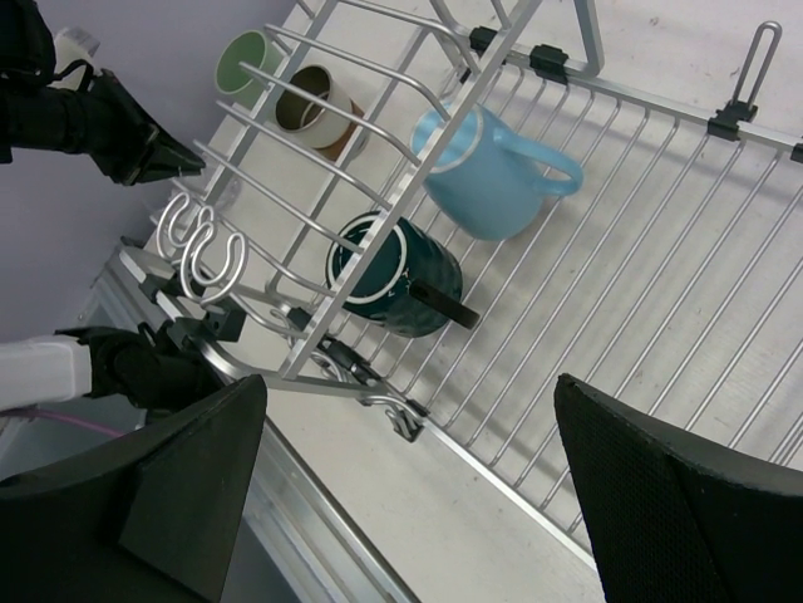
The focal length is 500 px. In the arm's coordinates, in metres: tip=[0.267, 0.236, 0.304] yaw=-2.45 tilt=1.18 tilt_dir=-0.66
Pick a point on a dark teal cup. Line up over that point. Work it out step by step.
Dark teal cup: at (395, 277)
Going straight down, the gripper lands at: (579, 411)
Error right in the picture ≈ -0.097 m
Error up in the picture ≈ 0.090 m
Picture right, in the arm's axes = (cos(yaw), sin(yaw)) = (cos(-2.45), sin(-2.45)) = (-0.770, -0.638)
Picture up, in the arm's axes = (-sin(yaw), cos(yaw)) = (0.638, -0.770)
Move = error right × picture right + error up × picture up = -0.097 × (-0.770, -0.638) + 0.090 × (0.638, -0.770) = (0.132, -0.007) m
Goal = tip + move = (0.267, 0.236) + (0.132, -0.007) = (0.399, 0.229) m
Distance to move = √(0.132² + (-0.007)²) = 0.132 m
Lined up before moving (within 0.02 m)? 0.132 ≥ 0.02, so no
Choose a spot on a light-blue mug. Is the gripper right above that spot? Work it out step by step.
Light-blue mug: at (496, 176)
Going straight down, the gripper lands at: (579, 411)
Error right in the picture ≈ -0.023 m
Error up in the picture ≈ 0.155 m
Picture right, in the arm's axes = (cos(yaw), sin(yaw)) = (cos(-2.45), sin(-2.45)) = (-0.770, -0.638)
Picture up, in the arm's axes = (-sin(yaw), cos(yaw)) = (0.638, -0.770)
Move = error right × picture right + error up × picture up = -0.023 × (-0.770, -0.638) + 0.155 × (0.638, -0.770) = (0.117, -0.105) m
Goal = tip + move = (0.267, 0.236) + (0.117, -0.105) = (0.384, 0.131) m
Distance to move = √(0.117² + (-0.105)²) = 0.157 m
Lined up (within 0.02 m)? 0.157 ≥ 0.02, so no
